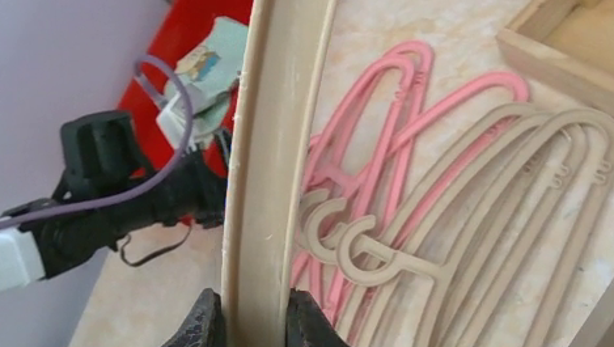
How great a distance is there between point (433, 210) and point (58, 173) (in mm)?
616

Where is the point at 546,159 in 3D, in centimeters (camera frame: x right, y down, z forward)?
(24.5, -1.4, 59.5)

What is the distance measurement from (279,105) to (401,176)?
1.864 ft

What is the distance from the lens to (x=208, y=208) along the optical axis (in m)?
0.574

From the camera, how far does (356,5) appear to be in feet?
2.884

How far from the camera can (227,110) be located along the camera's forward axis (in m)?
0.910

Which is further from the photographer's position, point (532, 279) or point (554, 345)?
point (532, 279)

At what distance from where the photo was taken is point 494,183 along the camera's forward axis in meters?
0.604

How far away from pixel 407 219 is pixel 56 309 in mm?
614

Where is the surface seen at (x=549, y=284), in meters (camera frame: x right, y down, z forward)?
(0.224, 0.104, 0.528)

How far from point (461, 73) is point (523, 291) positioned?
28.7 cm

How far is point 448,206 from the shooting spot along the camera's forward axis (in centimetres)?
61.8

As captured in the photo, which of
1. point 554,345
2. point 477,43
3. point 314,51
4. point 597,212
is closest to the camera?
point 314,51

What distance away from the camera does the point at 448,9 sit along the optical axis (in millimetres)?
772

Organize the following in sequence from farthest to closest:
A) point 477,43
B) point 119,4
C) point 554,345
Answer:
1. point 119,4
2. point 477,43
3. point 554,345

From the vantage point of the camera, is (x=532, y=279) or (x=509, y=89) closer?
(x=532, y=279)

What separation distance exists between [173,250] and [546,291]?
521 millimetres

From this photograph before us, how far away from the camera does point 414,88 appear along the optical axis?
2.405ft

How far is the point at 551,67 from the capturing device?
591 mm

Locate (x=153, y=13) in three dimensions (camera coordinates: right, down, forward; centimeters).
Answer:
(-28.3, -29.2, 105.3)

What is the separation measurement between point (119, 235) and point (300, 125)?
47.8 cm

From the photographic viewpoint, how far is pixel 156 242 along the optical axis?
86.3 cm

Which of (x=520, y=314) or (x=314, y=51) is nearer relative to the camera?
(x=314, y=51)
